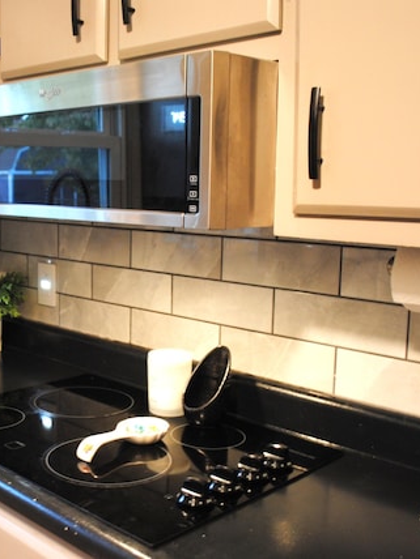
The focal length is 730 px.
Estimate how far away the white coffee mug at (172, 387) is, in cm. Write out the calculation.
Opposite edges: (168, 347), (168, 417)
True size ~ 15.9 cm
Apparent size = 417 - 347 = 70 px
Depth = focal length * true size / apparent size = 730 * 15.9 / 70 = 165.8 cm
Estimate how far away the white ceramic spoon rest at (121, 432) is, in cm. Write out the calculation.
Opposite edges: (75, 451), (168, 422)
True size ~ 19.7 cm
Apparent size = sqrt((168 - 75)**2 + (451 - 422)**2) = 97 px
Depth = focal length * true size / apparent size = 730 * 19.7 / 97 = 148.3 cm
